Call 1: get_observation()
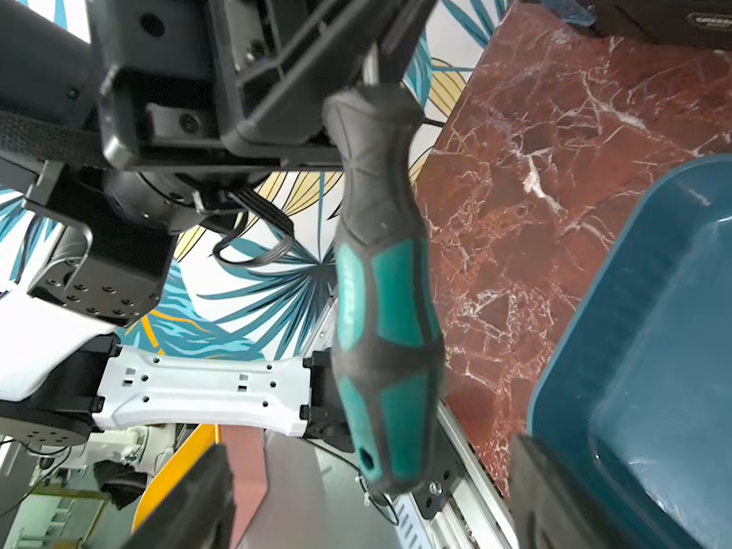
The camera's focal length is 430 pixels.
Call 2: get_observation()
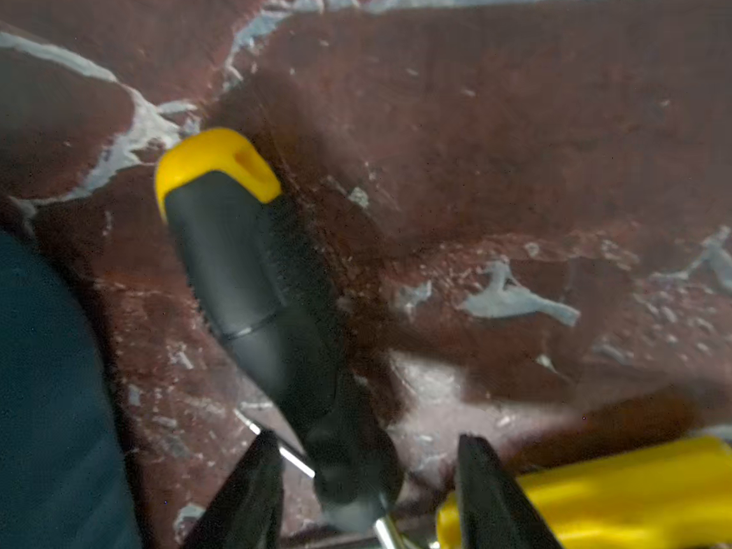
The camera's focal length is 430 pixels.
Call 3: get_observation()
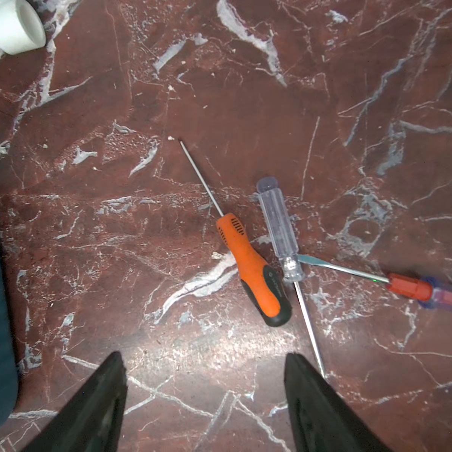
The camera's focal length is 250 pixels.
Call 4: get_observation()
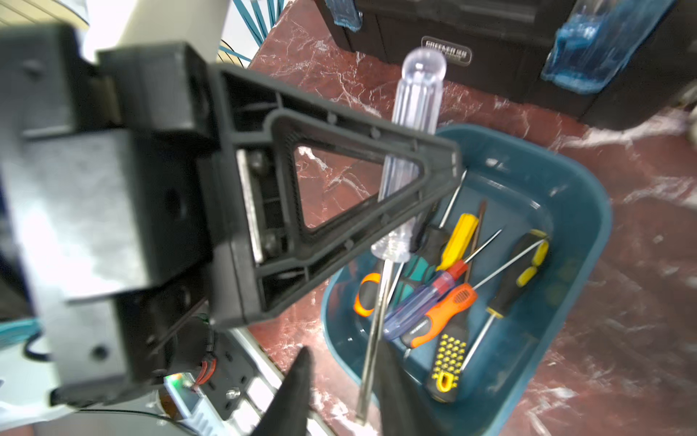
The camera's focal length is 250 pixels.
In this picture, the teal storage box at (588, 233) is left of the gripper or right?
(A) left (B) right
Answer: B
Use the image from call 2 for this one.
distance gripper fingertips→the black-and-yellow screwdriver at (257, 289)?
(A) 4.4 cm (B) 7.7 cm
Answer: A
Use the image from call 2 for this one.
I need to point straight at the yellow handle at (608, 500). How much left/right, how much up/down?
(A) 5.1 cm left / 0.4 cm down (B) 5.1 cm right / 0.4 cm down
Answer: B
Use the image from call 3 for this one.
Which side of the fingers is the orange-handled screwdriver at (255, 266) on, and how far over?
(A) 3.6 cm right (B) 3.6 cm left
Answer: A
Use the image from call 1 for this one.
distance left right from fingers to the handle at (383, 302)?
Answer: 0.3 cm right
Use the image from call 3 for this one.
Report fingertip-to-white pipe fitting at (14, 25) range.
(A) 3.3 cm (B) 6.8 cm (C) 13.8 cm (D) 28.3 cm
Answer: D
